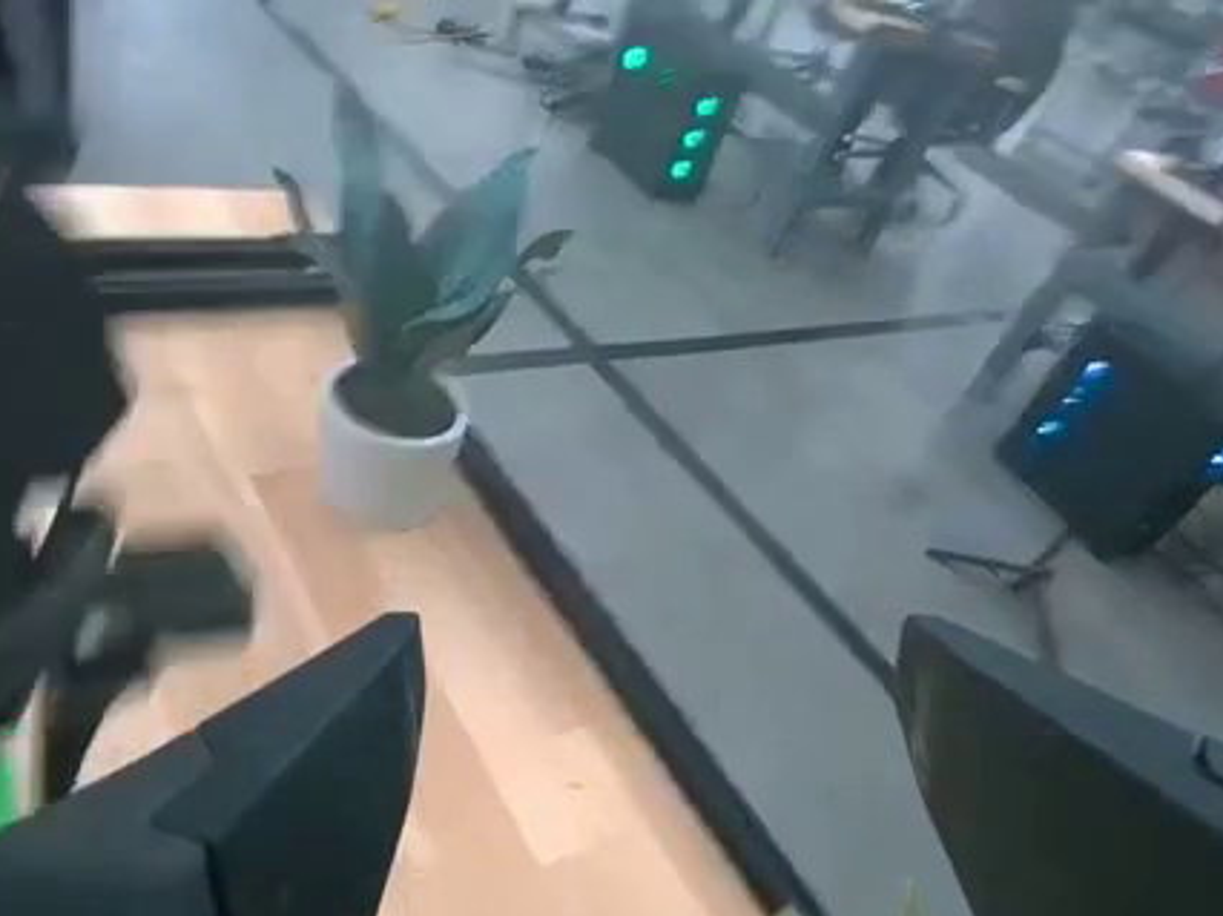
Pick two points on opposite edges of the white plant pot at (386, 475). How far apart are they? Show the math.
True size ≈ 8.5 cm
Opposite edges: (322, 439), (455, 463)
Size in pixels = sqrt((455 - 322)^2 + (463 - 439)^2) = 135 px
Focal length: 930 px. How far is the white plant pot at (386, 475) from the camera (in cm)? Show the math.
Distance = focal length * true size / size in pixels = 930 * 8.5 / 135 = 58.6 cm
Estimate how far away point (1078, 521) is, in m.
2.85
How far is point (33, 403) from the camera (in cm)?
18.9
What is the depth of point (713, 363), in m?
2.86
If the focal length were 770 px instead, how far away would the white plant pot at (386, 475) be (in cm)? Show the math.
Distance = focal length * true size / size in pixels = 770 * 8.5 / 135 = 48.5 cm
